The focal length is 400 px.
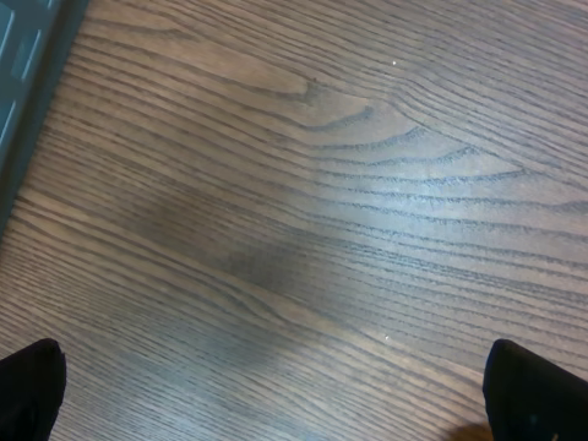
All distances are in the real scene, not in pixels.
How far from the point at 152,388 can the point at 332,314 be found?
0.401ft

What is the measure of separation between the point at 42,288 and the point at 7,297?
0.079 feet

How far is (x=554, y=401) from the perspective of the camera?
7.4 cm

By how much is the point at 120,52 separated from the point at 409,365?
0.25 m

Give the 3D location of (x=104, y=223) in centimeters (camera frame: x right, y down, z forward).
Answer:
(-11.6, 0.2, 23.7)

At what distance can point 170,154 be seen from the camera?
23.4cm

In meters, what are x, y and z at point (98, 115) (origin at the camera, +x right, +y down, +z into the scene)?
(-0.118, -0.063, 0.232)

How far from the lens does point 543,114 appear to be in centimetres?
23.2

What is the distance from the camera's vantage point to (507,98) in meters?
0.23

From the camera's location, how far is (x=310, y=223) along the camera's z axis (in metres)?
0.24

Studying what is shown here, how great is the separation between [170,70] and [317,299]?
16.1 cm

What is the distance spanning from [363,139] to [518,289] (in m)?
0.13

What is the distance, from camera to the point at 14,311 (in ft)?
0.79

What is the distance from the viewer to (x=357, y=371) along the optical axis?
0.794ft

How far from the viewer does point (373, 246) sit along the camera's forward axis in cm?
23.7

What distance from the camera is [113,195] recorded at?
0.24 m

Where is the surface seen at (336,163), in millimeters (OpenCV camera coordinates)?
(24, -33, 234)

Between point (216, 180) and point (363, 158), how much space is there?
8.7cm
